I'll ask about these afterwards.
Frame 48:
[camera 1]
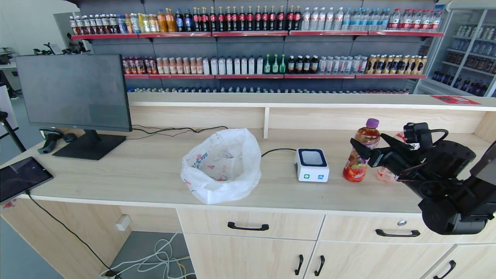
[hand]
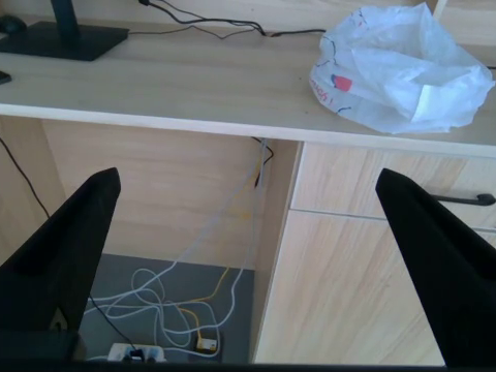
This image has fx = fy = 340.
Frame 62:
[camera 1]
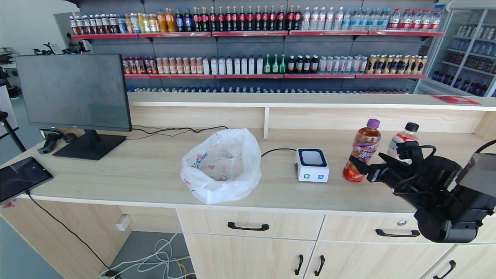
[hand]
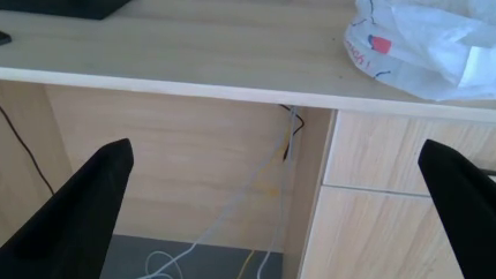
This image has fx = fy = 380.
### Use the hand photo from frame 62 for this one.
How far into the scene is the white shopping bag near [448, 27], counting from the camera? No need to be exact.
416 millimeters

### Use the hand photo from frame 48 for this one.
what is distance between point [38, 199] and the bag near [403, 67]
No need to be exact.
1059 millimeters

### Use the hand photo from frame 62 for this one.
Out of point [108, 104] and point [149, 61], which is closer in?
point [149, 61]

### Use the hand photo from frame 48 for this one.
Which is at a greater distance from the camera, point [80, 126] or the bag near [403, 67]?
point [80, 126]

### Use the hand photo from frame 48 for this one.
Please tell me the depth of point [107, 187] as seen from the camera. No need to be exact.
119 millimeters

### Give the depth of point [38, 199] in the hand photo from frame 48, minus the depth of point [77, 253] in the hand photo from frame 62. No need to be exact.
943 millimeters

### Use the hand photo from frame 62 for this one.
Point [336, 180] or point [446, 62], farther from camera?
point [336, 180]

